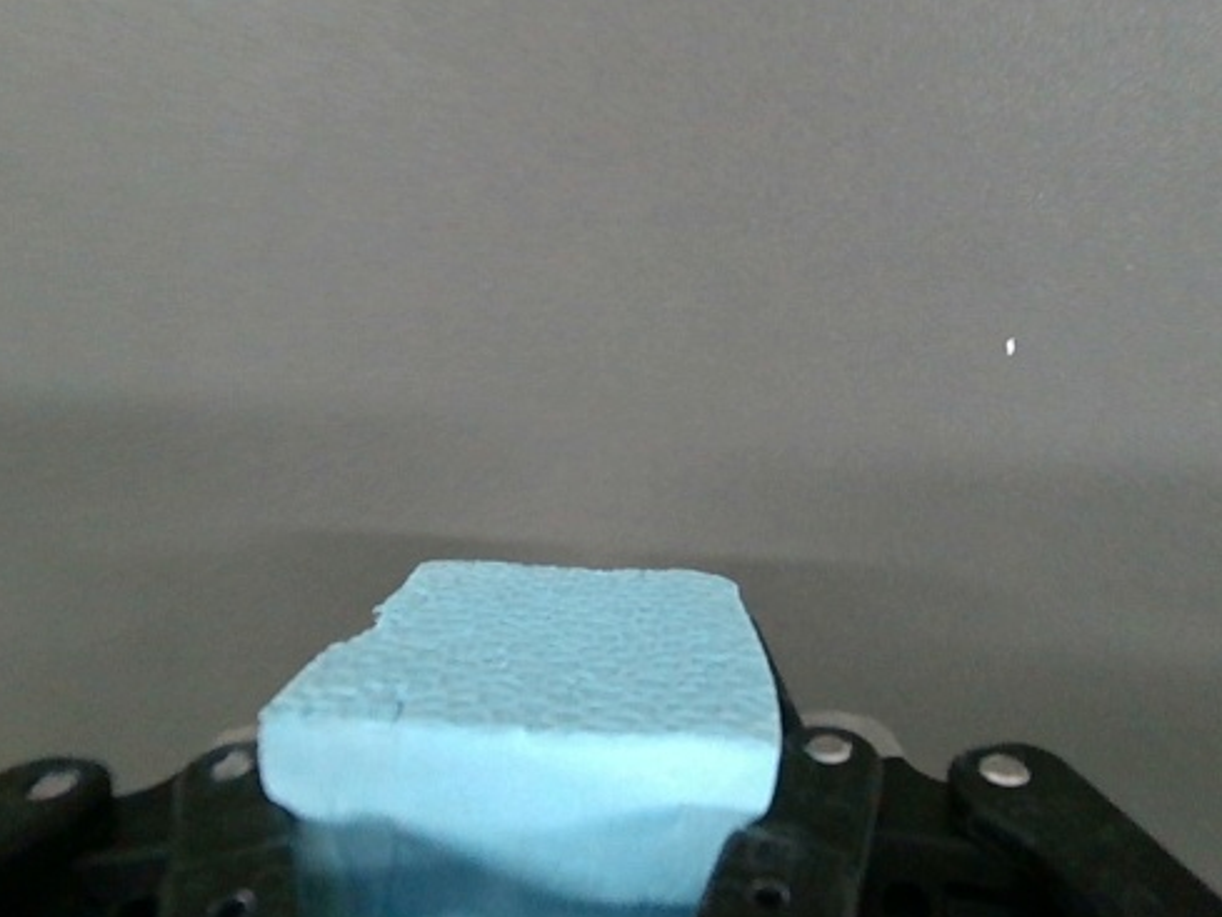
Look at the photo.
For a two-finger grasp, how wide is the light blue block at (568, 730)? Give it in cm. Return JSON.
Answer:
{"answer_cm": 6}
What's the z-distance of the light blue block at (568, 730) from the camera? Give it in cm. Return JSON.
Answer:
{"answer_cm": 10}
